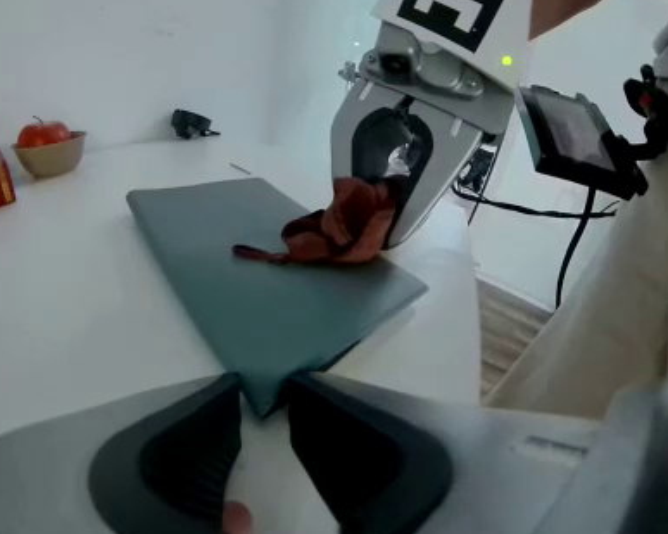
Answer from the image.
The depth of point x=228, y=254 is 16.3 centimetres.
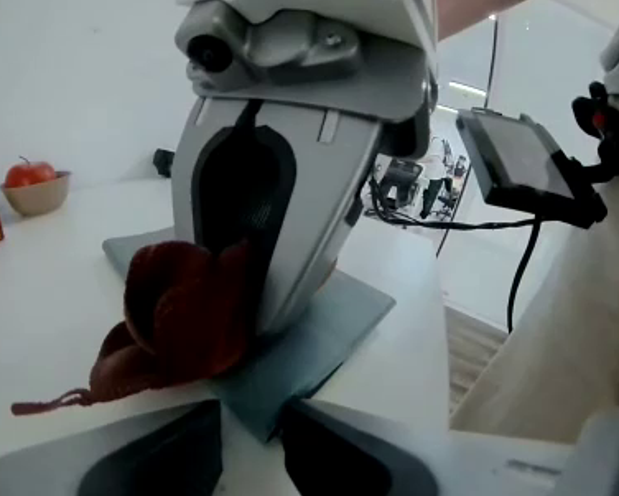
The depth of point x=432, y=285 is 29.0 centimetres.
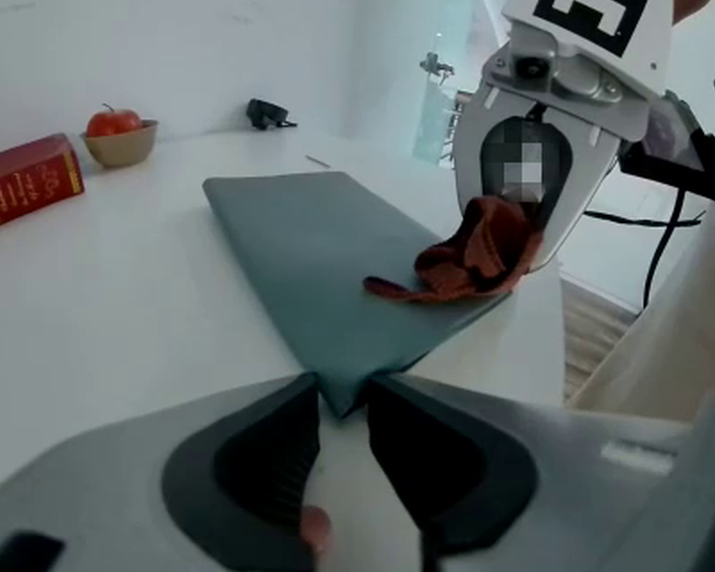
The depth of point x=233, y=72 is 39.7 centimetres.
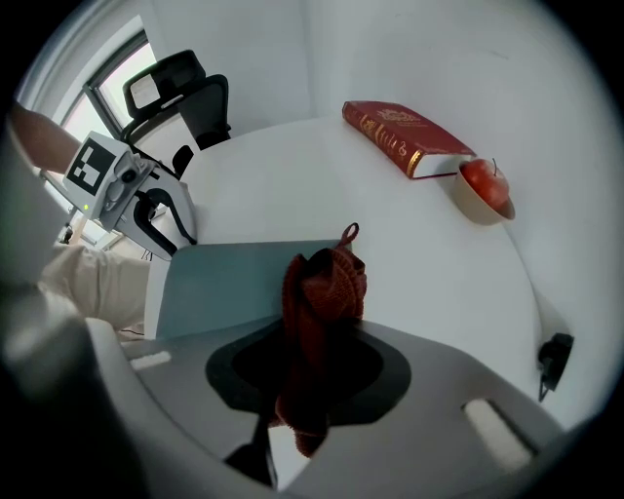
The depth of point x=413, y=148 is 16.7 centimetres.
